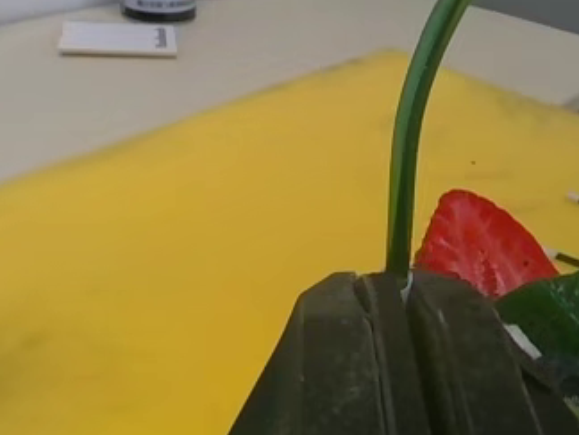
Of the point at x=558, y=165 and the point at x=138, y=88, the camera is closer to the point at x=558, y=165.
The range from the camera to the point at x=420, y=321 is 3in.
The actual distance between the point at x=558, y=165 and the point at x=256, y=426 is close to 14in.
